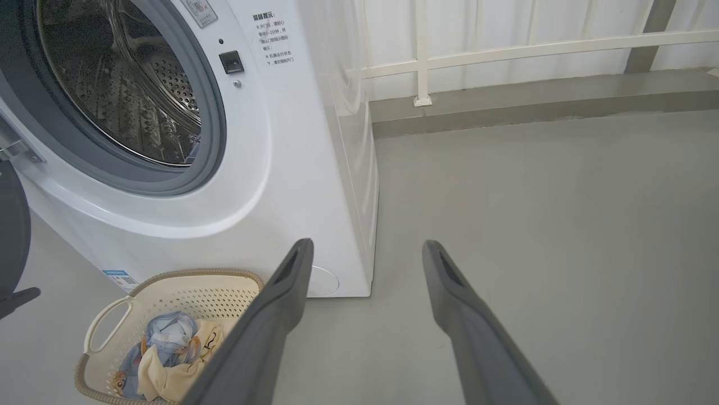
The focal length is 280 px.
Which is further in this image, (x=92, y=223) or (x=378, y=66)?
(x=378, y=66)

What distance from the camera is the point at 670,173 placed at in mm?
655

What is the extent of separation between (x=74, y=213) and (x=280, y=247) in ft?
1.19

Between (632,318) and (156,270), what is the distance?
84.8 cm

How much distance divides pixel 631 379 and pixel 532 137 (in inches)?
28.55

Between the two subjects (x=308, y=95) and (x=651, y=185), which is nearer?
(x=308, y=95)

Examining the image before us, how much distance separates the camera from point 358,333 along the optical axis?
1.632 ft

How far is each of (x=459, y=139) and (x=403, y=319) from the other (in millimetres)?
695

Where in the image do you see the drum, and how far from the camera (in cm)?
[123, 84], 56.5 cm

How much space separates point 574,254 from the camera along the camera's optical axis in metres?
0.54

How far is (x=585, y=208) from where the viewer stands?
622 millimetres

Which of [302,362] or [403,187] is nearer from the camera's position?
[302,362]

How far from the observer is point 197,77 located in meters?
0.31

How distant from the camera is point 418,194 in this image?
2.534 feet

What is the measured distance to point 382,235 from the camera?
0.68 meters

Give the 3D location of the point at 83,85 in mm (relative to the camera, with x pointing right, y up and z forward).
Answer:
(-490, 209, 462)

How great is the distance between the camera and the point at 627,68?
3.380ft

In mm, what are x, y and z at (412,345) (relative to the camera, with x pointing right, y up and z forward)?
(87, -239, 464)
